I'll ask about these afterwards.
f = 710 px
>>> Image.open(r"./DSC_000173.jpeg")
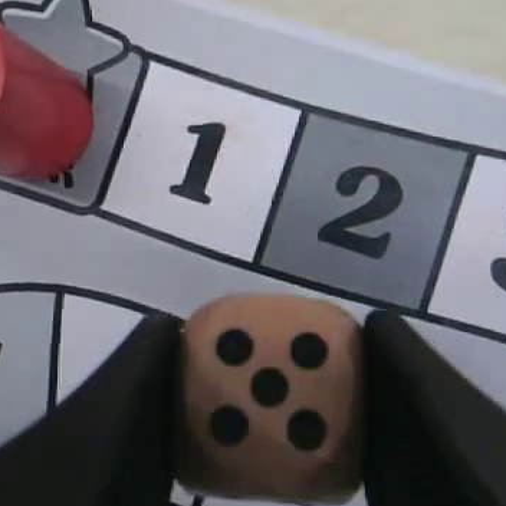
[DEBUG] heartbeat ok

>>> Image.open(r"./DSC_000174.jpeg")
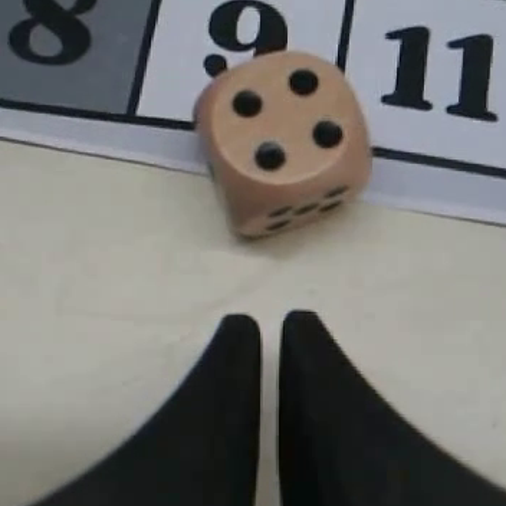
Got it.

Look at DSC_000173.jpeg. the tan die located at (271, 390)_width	2.8 cm.
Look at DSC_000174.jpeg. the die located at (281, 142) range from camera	13.0 cm.
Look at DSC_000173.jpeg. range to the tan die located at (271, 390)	10.8 cm.
